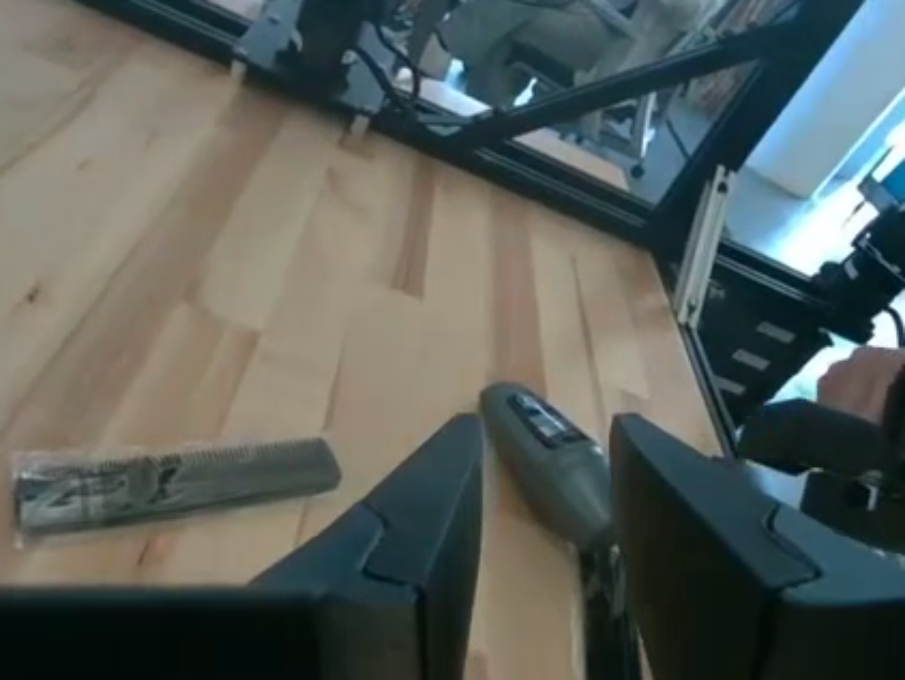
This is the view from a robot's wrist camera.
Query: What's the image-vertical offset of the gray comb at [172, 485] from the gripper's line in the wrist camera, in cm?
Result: down: 10.9
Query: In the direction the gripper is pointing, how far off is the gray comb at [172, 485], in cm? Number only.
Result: 14.6
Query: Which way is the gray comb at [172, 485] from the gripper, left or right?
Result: left
